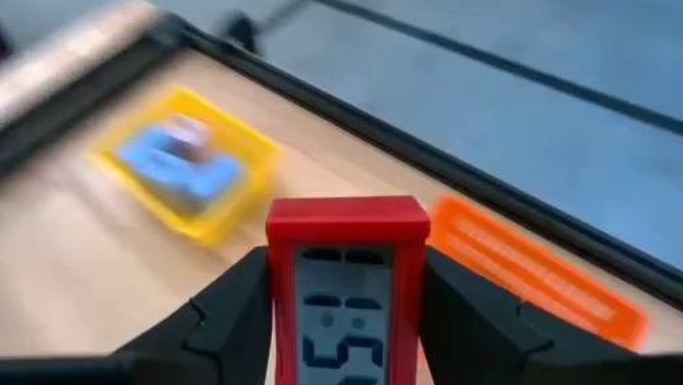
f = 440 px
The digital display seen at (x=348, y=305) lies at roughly 3.7 inches from the camera.
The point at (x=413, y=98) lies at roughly 67.5 inches from the camera.
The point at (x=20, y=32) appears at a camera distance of 83.3 inches.
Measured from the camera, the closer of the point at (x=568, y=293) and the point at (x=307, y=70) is the point at (x=568, y=293).
